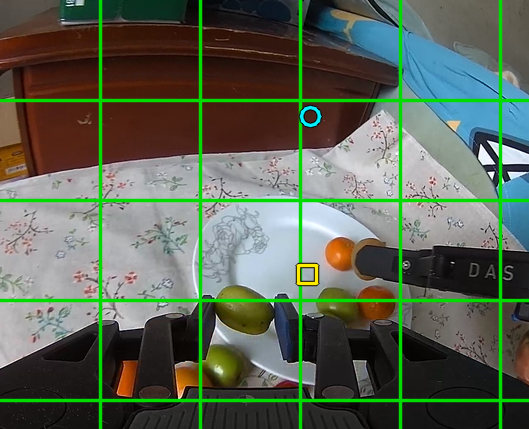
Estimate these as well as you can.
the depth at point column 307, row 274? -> 0.281m.
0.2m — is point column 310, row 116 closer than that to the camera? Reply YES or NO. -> NO.
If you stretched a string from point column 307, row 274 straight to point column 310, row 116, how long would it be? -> 0.219m.
